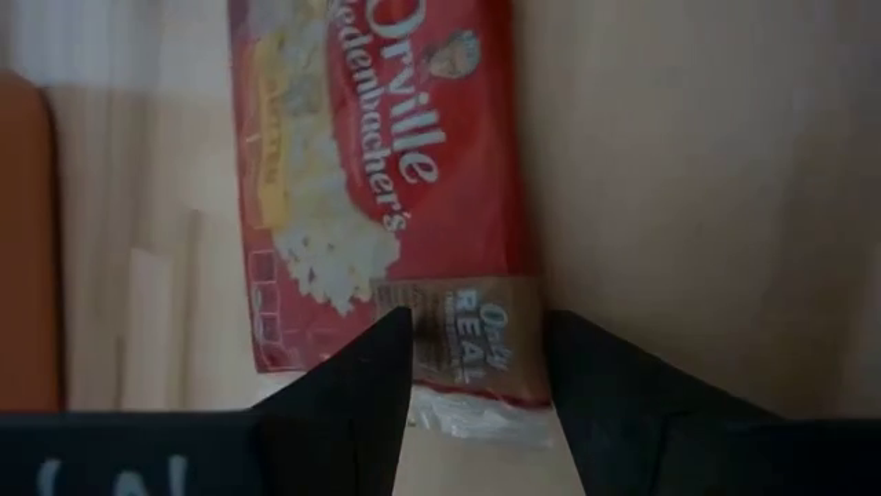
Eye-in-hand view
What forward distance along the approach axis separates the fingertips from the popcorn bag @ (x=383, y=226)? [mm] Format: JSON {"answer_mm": 19}
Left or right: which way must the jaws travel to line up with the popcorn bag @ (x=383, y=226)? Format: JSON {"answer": "left"}
